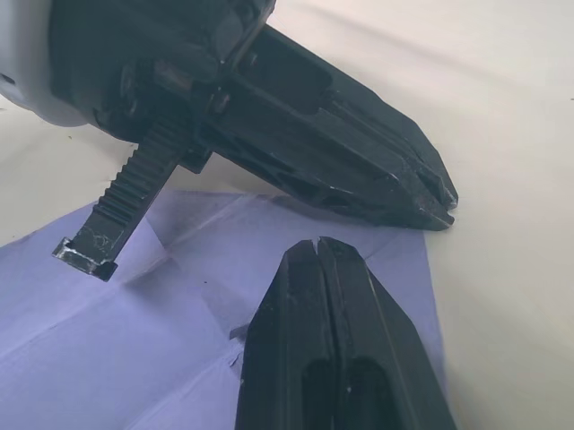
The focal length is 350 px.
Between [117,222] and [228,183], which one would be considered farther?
[228,183]

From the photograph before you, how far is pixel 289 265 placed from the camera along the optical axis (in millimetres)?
74

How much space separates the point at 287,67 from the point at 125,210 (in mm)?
54

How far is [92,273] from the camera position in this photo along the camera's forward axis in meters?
0.083

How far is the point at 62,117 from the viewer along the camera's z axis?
0.091 m

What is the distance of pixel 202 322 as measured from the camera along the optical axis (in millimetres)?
93

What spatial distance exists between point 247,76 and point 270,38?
0.044 ft

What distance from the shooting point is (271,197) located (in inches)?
4.58

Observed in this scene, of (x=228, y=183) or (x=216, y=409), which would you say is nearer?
(x=216, y=409)

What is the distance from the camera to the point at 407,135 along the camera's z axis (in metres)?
0.096

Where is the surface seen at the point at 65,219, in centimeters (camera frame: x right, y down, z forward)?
(-7.4, 0.3, 11.6)

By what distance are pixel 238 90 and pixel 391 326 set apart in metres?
0.060

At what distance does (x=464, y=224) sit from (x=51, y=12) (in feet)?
0.371

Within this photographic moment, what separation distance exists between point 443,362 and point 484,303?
0.020 metres

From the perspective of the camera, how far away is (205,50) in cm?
7.0

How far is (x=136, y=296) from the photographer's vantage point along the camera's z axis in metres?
0.098

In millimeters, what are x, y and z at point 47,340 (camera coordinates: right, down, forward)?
(-65, 35, 93)

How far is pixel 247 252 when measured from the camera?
105 mm

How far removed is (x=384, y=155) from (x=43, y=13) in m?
0.079

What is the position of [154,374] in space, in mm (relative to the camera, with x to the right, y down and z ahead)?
(-33, 40, 87)
